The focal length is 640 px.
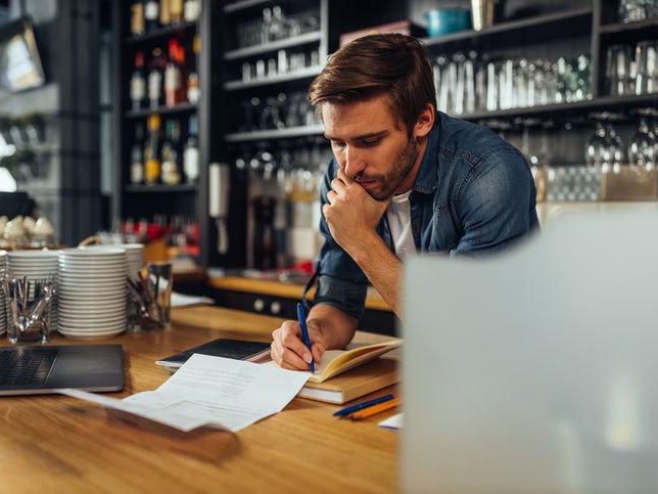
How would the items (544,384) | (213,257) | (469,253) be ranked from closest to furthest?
(544,384), (469,253), (213,257)

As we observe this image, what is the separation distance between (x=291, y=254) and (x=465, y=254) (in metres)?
2.33

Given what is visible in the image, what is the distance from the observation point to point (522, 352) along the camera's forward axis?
462 millimetres

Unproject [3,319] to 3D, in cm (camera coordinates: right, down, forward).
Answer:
(-75, 17, 147)

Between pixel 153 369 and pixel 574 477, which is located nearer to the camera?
pixel 574 477

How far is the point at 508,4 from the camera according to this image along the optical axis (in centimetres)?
284

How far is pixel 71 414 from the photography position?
0.92 meters

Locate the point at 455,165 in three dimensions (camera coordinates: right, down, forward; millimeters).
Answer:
(292, -189, 1481)

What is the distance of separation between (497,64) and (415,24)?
47 cm

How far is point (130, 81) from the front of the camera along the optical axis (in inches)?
170

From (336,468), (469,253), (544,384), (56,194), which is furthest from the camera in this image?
(56,194)

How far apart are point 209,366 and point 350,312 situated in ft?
1.56

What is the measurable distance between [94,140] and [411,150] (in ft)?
13.4

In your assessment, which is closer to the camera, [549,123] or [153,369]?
[153,369]

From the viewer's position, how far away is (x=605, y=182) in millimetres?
2488

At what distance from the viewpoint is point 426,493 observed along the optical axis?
0.48m

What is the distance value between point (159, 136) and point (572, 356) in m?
4.02

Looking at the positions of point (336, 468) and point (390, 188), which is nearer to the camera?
point (336, 468)

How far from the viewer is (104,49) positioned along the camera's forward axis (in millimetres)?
6891

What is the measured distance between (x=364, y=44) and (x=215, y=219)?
2.37m

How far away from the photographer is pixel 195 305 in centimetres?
204

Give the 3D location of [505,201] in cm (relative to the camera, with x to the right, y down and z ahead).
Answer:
(38, -10, 137)

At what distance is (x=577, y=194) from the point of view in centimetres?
264
